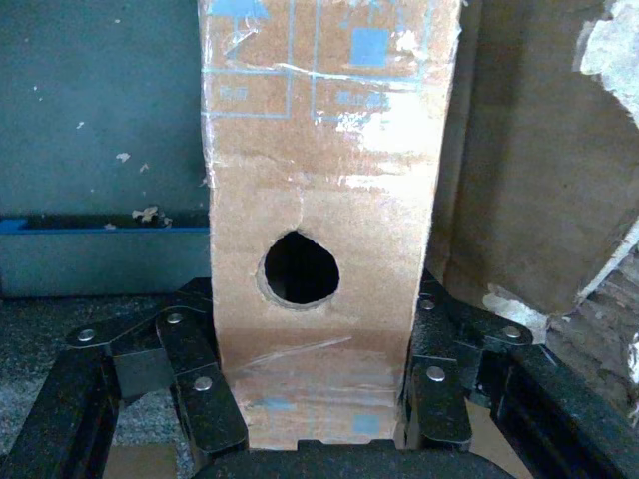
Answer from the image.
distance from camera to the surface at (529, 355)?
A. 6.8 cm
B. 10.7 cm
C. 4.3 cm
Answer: B
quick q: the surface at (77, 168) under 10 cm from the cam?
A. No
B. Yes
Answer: A
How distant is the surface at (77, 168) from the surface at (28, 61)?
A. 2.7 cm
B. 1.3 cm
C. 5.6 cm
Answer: C
